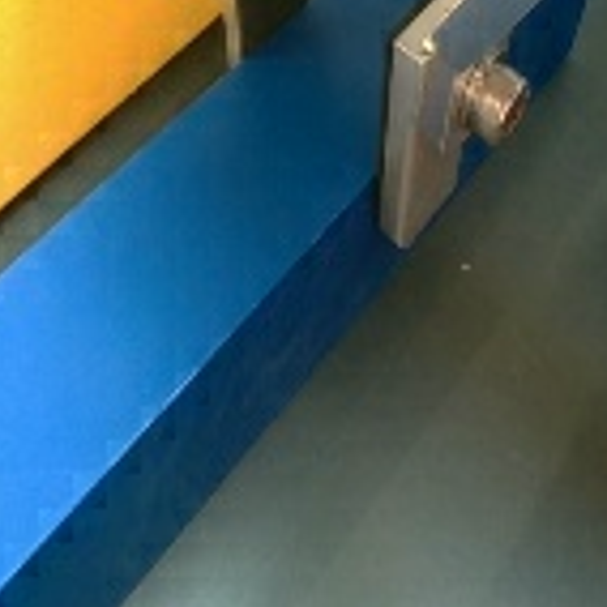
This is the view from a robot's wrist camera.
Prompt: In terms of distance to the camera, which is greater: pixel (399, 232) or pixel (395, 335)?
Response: pixel (395, 335)

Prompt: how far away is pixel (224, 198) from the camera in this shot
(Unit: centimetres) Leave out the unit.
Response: 12

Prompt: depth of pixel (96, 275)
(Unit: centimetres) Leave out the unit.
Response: 12

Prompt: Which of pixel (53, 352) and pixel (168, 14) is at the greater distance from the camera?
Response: pixel (168, 14)

